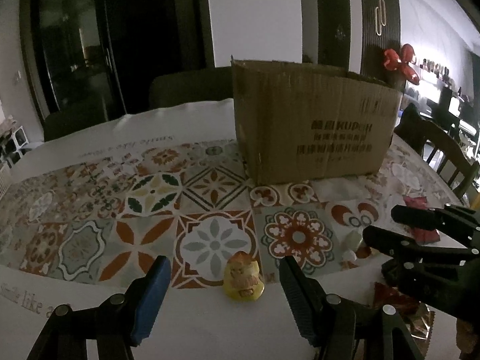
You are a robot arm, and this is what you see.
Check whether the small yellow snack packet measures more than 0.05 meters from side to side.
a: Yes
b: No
b
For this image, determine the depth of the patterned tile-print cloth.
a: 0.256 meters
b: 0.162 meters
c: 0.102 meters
a
